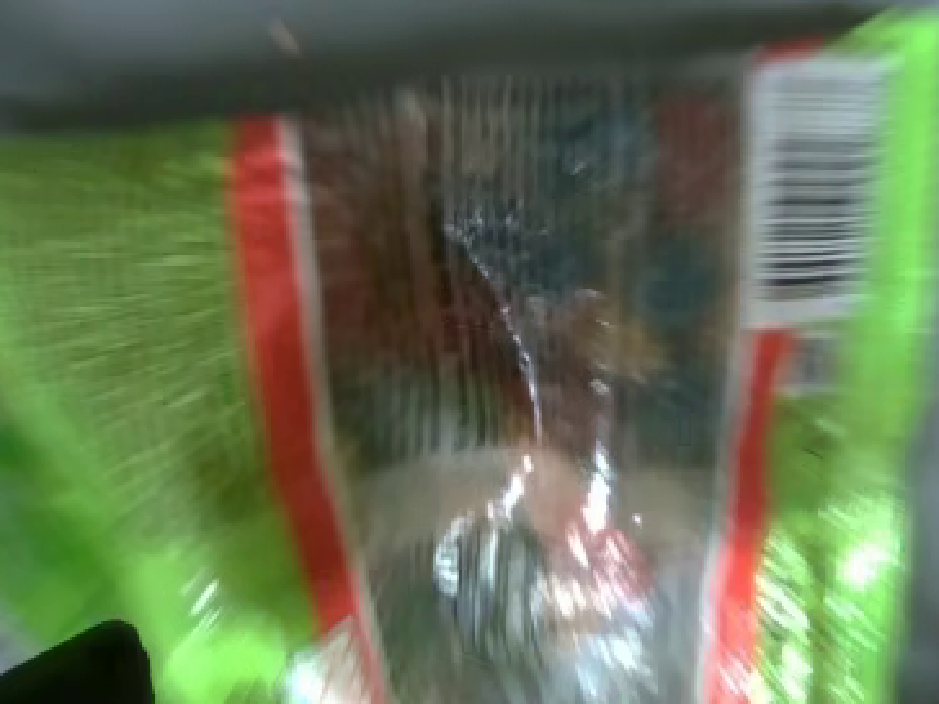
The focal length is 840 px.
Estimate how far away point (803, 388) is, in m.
0.139
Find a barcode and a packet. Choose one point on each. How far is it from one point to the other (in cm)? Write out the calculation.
Barcode: pixel (819, 94), depth: about 12.5 cm
Packet: pixel (439, 357), depth: about 14.0 cm
Difference across the image: about 7.1 cm
Depth difference = 14.0 - 12.5 = 1.5 cm
Distance = sqrt(difference across the image^2 + depth difference^2) = sqrt(7.1^2 + 1.5^2) = 7.3 cm
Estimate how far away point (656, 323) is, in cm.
13.5
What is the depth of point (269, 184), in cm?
13.2
